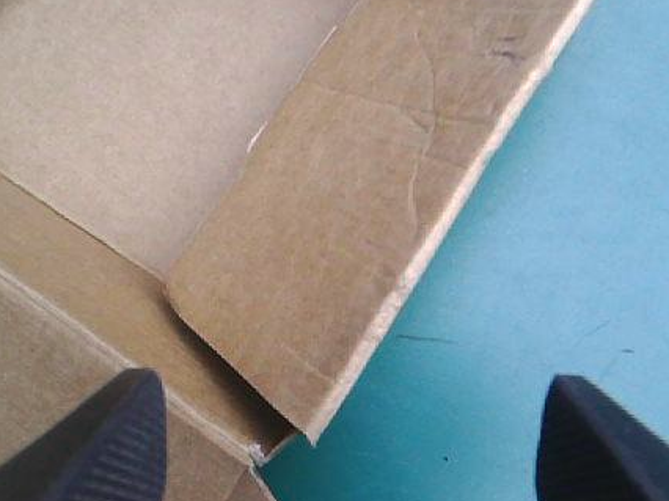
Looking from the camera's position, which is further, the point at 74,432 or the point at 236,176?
the point at 236,176

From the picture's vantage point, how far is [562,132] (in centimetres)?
30.4

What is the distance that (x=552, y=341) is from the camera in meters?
0.29

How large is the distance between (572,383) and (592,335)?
18.7 cm

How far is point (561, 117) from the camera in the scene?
30.5 cm

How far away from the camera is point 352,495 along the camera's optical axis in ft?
0.95

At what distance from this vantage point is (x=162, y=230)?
0.31m

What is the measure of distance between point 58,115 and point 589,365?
0.23 metres

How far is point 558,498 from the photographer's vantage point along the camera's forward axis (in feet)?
0.37

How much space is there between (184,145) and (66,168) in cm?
4.8

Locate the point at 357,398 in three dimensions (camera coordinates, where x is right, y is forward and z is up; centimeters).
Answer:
(0.9, 29.5, -5.6)

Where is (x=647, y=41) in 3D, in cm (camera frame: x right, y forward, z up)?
(12.5, 30.6, 8.3)

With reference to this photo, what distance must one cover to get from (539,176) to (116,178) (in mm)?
167

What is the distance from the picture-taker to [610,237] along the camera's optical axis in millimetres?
296

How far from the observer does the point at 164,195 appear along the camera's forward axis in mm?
308

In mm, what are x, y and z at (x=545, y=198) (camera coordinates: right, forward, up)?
(82, 300, 20)

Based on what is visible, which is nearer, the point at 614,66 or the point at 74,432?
the point at 74,432

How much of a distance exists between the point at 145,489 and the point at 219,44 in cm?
23.5

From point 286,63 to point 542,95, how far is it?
103 millimetres

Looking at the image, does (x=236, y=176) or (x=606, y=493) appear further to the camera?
(x=236, y=176)

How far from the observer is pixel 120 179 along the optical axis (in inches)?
12.21
